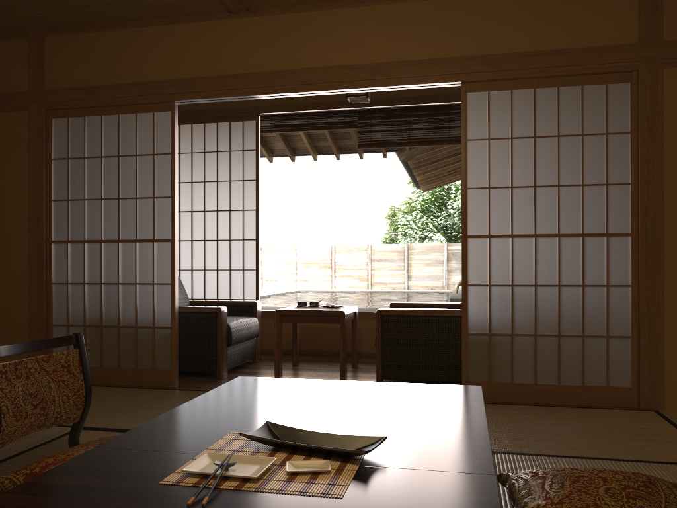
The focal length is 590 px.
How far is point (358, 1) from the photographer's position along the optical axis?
12.1 feet

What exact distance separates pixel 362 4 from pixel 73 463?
3209 mm

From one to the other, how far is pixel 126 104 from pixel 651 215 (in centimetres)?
340

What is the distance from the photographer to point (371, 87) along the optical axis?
12.0 feet

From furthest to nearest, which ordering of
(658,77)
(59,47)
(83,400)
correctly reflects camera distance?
(59,47) > (658,77) > (83,400)

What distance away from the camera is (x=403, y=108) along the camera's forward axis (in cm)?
539

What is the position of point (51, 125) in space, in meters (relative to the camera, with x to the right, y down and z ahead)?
(-2.05, -1.00, 4.18)

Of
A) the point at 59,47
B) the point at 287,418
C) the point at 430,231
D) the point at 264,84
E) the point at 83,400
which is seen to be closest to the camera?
the point at 287,418

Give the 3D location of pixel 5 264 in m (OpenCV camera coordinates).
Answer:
(-2.40, -0.01, 4.22)

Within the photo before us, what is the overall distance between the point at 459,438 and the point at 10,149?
3988 millimetres

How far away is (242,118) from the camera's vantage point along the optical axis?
5.64 metres

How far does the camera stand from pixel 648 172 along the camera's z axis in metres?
3.33

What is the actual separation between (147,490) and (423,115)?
15.3 ft

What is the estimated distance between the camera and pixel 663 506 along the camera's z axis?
161 centimetres

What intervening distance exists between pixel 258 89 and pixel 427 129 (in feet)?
6.64

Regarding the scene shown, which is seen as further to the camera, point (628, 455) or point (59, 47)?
point (59, 47)

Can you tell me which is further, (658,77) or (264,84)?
(264,84)

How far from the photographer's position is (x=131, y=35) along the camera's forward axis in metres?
4.02

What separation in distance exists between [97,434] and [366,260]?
891cm

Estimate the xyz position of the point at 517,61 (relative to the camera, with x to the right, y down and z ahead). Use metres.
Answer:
(1.06, -1.21, 3.47)

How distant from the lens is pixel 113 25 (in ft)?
13.2

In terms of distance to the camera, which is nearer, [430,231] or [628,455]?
[628,455]

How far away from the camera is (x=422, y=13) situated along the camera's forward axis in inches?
142
